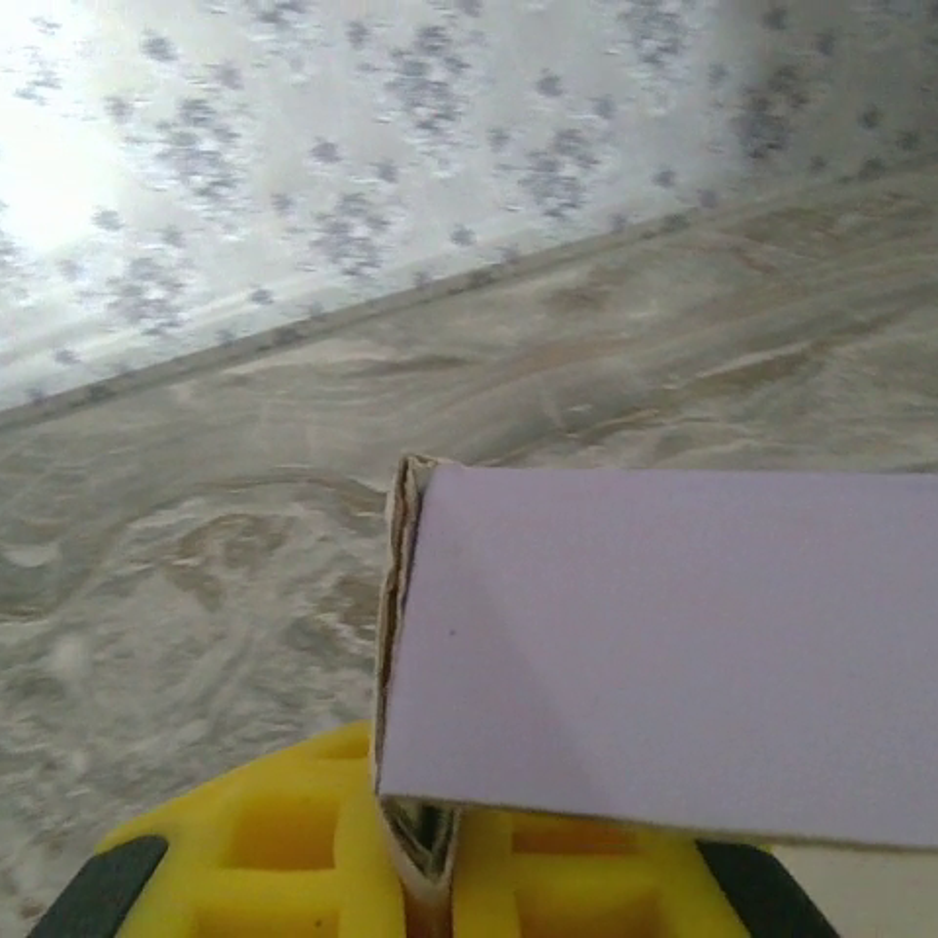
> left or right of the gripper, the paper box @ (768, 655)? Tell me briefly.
Right for the paper box.
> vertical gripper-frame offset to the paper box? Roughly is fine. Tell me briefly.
Around 34 mm up, I think.
